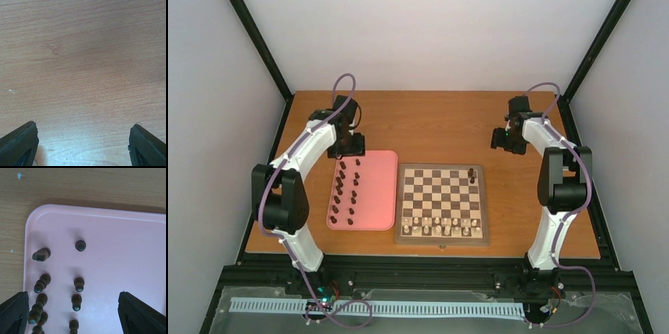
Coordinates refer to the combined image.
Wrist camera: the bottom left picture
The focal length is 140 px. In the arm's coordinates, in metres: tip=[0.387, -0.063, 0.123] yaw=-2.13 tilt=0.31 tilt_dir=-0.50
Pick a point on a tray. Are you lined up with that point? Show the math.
Tray: at (130, 247)
Going straight down, the gripper lands at: (75, 266)
Error right in the image ≈ 0.079 m
Error up in the image ≈ 0.028 m
Image right, in the arm's axes = (cos(yaw), sin(yaw)) = (cos(-2.13), sin(-2.13)) = (-0.531, -0.848)
Image up, in the arm's axes = (-sin(yaw), cos(yaw)) = (0.848, -0.531)
Move = error right × image right + error up × image up = 0.079 × (-0.531, -0.848) + 0.028 × (0.848, -0.531) = (-0.018, -0.082) m
Target = tip + move = (0.387, -0.063) + (-0.018, -0.082) = (0.369, -0.145) m
Length of the move = √((-0.018)² + (-0.082)²) = 0.084 m
Lined up (within 0.02 m)? 0.084 ≥ 0.02, so no
